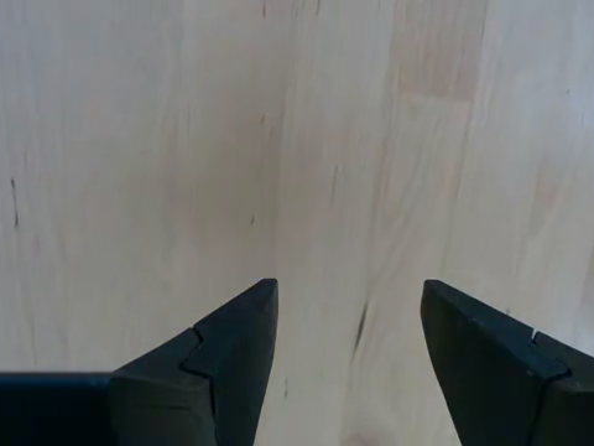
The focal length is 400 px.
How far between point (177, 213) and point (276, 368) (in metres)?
0.095

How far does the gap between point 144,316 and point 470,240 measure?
0.172 metres

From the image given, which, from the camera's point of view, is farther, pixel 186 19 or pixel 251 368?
pixel 186 19

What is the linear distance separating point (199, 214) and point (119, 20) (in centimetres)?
8.7

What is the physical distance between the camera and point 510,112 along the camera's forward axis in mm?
202

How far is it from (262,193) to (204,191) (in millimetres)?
27

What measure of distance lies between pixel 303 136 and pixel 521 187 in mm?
122

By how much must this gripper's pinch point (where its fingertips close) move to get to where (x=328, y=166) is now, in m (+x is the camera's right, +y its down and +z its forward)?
(0.001, -0.047, 0.084)

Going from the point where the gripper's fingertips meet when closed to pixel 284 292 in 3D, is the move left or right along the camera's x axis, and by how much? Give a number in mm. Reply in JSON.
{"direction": "left", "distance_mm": 21}

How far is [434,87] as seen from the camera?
0.193m

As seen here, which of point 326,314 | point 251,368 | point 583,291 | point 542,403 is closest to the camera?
point 542,403

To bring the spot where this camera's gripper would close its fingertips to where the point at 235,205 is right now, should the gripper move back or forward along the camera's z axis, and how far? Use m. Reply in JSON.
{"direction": "forward", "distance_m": 0.081}

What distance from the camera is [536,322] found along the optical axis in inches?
9.04

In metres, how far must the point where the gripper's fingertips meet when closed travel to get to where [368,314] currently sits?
0.109

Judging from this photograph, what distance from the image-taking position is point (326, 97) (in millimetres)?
186

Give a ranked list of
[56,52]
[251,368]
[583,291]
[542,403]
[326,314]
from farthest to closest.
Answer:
[583,291], [326,314], [56,52], [251,368], [542,403]

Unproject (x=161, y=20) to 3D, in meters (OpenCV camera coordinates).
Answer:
(-0.057, -0.085, 0.170)

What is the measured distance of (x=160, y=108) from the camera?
177 mm

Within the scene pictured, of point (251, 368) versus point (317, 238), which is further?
point (317, 238)

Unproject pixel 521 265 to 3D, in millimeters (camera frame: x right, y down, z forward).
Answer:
(127, 24, 220)

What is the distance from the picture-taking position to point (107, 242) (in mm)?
184

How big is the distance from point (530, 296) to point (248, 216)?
6.62 inches

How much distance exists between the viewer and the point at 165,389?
0.045 meters

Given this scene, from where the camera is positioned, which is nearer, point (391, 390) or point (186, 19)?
point (186, 19)

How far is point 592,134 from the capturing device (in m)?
0.211

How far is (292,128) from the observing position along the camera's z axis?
187 mm

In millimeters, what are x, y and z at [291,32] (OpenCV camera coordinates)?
(-2, -85, 179)
